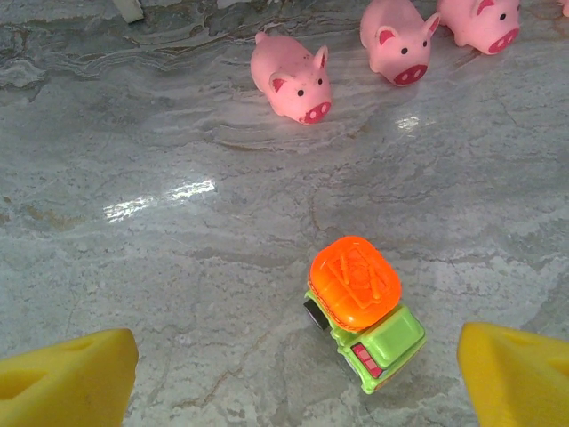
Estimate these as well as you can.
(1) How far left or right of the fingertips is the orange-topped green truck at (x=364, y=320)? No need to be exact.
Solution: right: 23mm
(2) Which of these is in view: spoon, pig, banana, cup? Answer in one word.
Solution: Pig
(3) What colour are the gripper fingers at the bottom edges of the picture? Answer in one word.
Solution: Yellow
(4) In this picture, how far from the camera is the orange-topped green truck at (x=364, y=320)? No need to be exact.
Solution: 111mm
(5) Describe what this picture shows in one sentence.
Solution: A toy truck and several toy pigs sit on a shiny, grey marble-patterned surface, with two gripper fingers visible at the lower corners.
